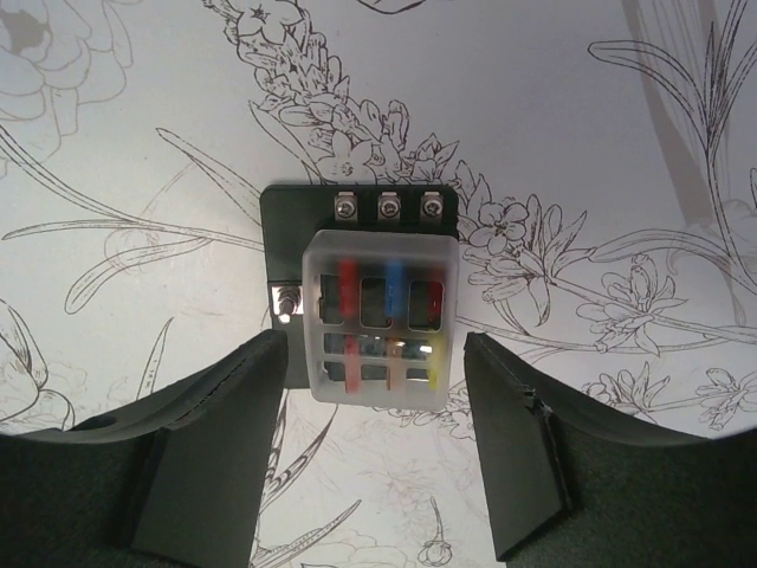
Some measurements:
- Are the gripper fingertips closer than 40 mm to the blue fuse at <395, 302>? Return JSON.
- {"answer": true}
